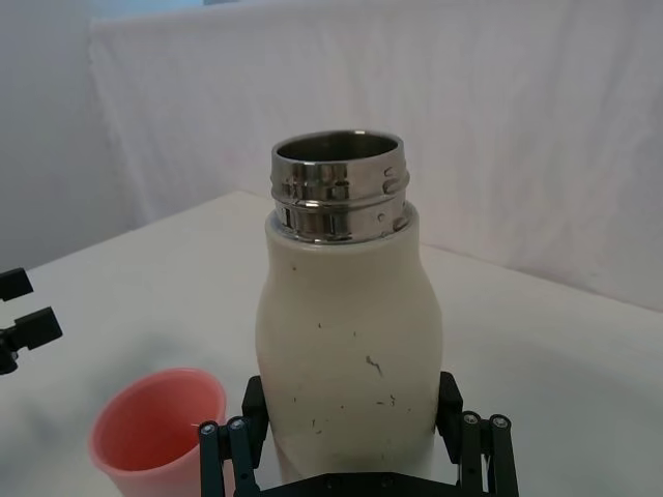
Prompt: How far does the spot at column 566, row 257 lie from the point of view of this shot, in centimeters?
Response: About 42.0 centimeters.

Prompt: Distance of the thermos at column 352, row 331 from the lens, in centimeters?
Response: Roughly 11.8 centimeters.

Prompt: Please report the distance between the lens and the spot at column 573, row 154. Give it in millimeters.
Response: The camera is 375 millimeters from the spot at column 573, row 154.

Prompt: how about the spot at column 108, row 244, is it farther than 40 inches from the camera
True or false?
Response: False

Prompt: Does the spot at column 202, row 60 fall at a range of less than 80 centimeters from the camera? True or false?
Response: True

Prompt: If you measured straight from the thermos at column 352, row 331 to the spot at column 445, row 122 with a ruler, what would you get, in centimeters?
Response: approx 37.9 centimeters

